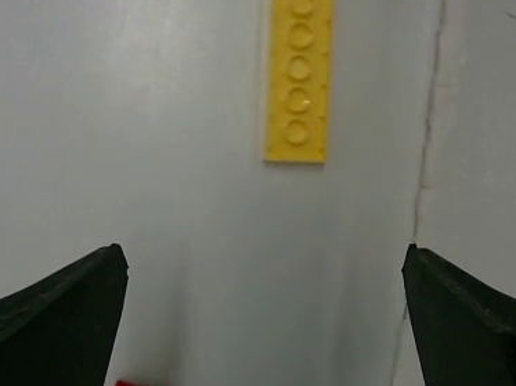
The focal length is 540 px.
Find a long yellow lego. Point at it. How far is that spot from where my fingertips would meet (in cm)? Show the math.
Where the fingertips would meet: pixel (262, 260), depth ~ 14.9 cm
Long yellow lego: pixel (302, 18), depth ~ 27.5 cm
Ahead = object depth - fingertip depth = 27.5 - 14.9 = 12.6 cm
Right of the fingertips ~ 1.4 cm
Down from the fingertips ~ -10.7 cm
Straight-line distance = sqrt(ahead**2 + right**2 + down**2) = sqrt(12.6**2 + 1.4**2 + (-10.7)**2) = 16.6 cm
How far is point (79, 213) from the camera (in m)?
0.273
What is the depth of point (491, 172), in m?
0.299
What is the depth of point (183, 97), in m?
0.274
